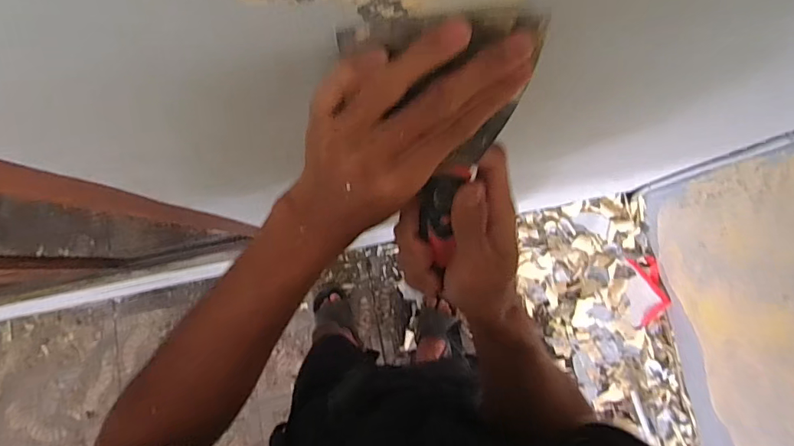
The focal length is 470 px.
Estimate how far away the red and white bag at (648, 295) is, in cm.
141.9
